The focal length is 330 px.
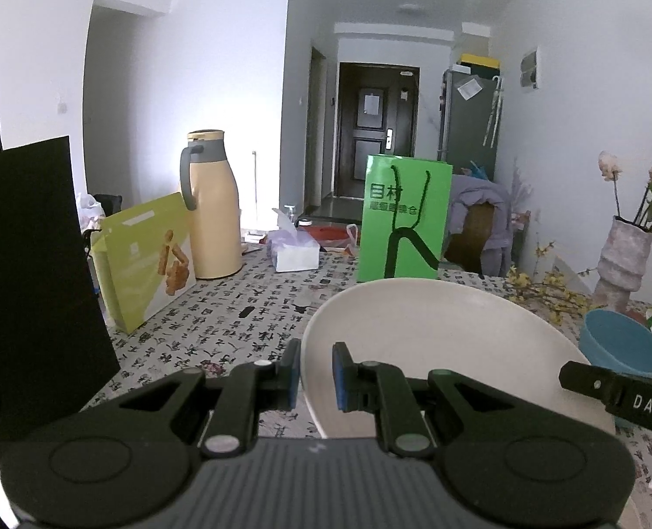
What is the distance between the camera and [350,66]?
436.7cm

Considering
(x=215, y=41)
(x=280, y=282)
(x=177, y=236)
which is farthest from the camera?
(x=215, y=41)

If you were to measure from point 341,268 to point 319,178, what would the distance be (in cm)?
372.0

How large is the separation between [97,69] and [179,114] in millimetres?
1674

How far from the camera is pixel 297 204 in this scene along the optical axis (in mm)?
3582

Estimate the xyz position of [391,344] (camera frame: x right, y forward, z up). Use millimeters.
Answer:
(44, 210, -53)

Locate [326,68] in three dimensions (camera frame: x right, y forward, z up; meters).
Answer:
(0.026, 3.869, 2.684)

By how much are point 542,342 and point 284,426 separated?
295 mm

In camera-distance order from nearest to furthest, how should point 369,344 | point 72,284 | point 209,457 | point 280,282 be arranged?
point 209,457
point 369,344
point 72,284
point 280,282

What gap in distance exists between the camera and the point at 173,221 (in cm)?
57.0

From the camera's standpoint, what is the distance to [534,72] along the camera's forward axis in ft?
5.517

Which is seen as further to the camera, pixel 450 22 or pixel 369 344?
pixel 450 22

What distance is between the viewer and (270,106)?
267.7cm

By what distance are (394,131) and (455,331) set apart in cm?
498.8

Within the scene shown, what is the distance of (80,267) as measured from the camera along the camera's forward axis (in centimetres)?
31.5

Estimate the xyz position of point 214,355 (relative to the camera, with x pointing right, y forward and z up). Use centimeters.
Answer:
(-17.0, 46.1, -13.8)

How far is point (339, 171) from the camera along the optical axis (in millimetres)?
5020

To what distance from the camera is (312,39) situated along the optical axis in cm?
308.4

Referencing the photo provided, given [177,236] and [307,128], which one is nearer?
[177,236]

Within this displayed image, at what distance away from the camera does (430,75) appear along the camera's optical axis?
4126mm

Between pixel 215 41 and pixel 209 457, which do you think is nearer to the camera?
pixel 209 457

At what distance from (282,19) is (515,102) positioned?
2176 millimetres

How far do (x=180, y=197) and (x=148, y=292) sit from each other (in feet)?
0.645
